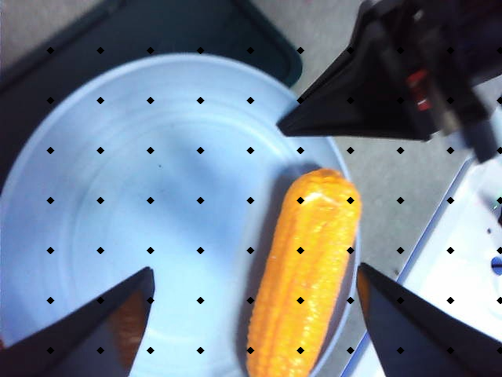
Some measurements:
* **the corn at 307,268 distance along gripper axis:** 0.083m
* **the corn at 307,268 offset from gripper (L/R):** Right 0.030m
